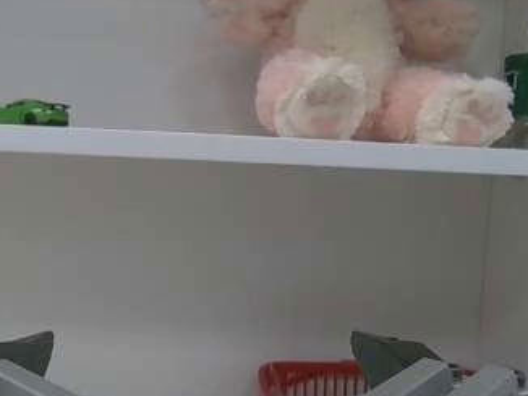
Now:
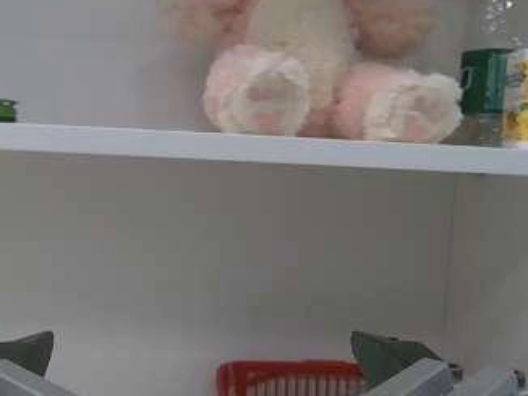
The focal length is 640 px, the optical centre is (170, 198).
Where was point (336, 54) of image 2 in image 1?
[383, 58]
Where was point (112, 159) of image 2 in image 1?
[153, 161]
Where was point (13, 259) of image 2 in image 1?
[54, 261]
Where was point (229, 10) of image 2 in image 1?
[275, 14]
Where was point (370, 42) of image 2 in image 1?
[414, 46]
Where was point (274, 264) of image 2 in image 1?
[313, 265]
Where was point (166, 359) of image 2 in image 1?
[205, 360]
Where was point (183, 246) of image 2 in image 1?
[223, 248]
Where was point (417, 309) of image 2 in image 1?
[453, 310]
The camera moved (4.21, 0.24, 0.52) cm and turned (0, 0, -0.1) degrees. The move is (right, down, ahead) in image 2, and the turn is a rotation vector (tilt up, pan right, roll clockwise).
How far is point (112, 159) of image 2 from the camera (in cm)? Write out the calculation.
Match in image 1: (153, 161)
Lens distortion: small
Without the rotation = (153, 161) rotated by (0, 0, 0.1) degrees = (153, 161)
Parallax in x = 153 - 112 = 41 px
Pixels from centre = 153 - 170 = -17 px
Depth = (focal length * move right - pixels from centre * move ahead) / parallax = (640 * 4.21 - (-17) * 0.52) / 41 = (2694.4 - (-8.84)) / 41 = 2703.24 / 41 = 65.9 cm
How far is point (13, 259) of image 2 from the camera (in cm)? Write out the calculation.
Match in image 1: (54, 261)
Lens distortion: small
Without the rotation = (54, 261) rotated by (0, 0, 0.1) degrees = (54, 261)
Parallax in x = 54 - 13 = 41 px
Pixels from centre = 54 - 170 = -116 px
Depth = (focal length * move right - pixels from centre * move ahead) / parallax = (640 * 4.21 - (-116) * 0.52) / 41 = (2694.4 - (-60.32)) / 41 = 2754.72 / 41 = 67.2 cm
